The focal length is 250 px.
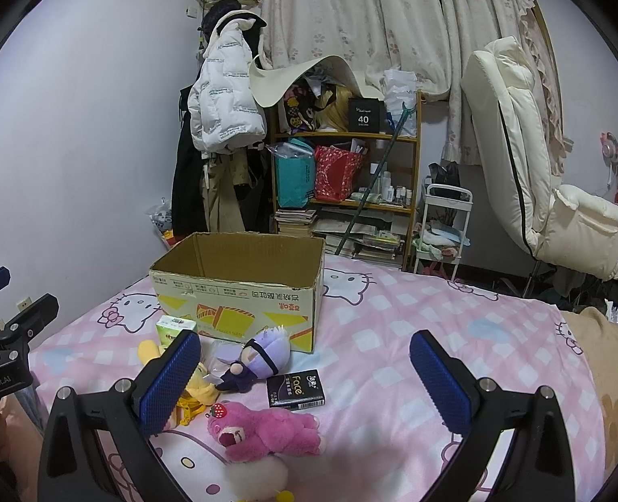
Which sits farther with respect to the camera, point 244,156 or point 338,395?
point 244,156

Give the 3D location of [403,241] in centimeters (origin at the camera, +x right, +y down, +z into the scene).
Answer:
(46.3, -5.1, 116.6)

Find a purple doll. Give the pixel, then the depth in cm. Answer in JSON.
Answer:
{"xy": [258, 361], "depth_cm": 25.1}

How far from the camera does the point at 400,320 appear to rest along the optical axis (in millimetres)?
385

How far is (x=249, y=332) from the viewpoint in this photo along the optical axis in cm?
32.3

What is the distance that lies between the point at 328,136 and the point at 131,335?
3.508 ft

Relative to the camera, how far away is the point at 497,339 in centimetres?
31.7

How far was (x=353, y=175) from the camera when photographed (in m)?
1.111

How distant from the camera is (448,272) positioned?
1.223 m

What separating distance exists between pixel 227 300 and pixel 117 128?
1.207 meters

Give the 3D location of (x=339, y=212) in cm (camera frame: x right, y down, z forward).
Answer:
(14.7, -18.9, 120.6)

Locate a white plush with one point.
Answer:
(256, 482)

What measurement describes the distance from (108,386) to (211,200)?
1064mm

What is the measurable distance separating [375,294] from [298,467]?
33.3 centimetres

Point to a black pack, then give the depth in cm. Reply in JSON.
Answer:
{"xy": [295, 390], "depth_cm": 25.4}

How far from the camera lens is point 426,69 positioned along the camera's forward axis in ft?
2.921

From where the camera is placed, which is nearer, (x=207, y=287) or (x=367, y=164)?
(x=207, y=287)

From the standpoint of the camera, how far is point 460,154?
0.974m

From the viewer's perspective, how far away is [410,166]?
1184 millimetres

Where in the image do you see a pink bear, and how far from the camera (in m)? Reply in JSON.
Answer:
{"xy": [266, 432], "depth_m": 0.179}

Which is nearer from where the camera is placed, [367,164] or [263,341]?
[263,341]
